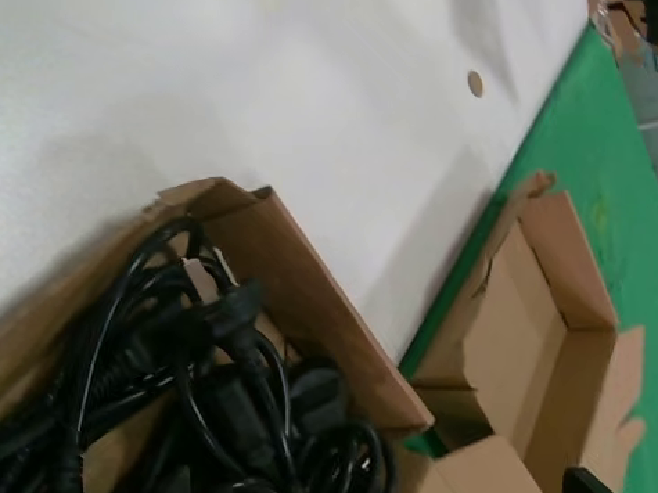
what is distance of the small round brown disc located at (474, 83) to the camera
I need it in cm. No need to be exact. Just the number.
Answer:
53
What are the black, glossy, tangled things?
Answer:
They are black electrical cables with plugs.
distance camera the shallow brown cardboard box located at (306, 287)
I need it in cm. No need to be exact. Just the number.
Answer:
28
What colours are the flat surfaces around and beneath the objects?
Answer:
White and green
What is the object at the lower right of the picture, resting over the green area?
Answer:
It is an open, empty cardboard box.
